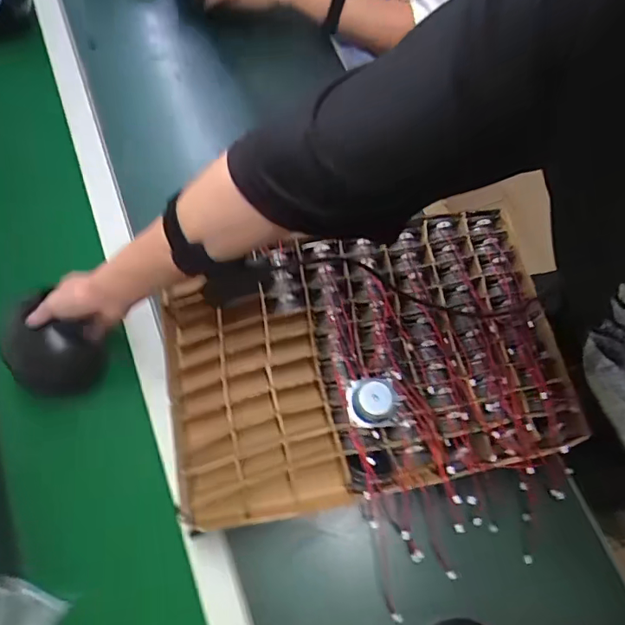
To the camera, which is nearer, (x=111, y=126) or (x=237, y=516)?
(x=237, y=516)

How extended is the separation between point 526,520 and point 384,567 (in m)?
0.17

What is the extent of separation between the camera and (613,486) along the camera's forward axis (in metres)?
0.60

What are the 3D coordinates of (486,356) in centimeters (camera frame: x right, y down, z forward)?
(20.4, 5.1, 56.5)

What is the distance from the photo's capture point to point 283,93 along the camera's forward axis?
0.84 meters

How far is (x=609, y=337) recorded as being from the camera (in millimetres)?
389

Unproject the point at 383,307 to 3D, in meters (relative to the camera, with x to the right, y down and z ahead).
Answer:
(0.086, -0.006, 0.587)

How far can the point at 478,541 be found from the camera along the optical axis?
0.55 meters

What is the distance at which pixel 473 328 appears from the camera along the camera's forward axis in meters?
0.58

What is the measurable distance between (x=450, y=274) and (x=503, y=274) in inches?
2.67

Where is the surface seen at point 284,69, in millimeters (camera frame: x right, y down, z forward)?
(-47, -403, 803)

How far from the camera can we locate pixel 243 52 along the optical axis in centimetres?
76.4

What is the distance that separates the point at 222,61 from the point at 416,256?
1.474ft

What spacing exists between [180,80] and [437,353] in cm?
58.9

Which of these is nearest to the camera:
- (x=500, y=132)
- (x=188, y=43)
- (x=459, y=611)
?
(x=500, y=132)

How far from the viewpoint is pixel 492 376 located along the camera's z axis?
561 mm

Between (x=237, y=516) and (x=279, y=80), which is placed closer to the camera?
(x=237, y=516)

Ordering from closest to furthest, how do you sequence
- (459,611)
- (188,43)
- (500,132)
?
1. (500,132)
2. (459,611)
3. (188,43)

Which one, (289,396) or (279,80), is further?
(279,80)

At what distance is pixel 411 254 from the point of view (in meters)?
0.62

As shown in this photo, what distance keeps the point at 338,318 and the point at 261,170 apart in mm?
252

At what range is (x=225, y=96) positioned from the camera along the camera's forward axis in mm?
811

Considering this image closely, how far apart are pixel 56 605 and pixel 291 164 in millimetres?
523
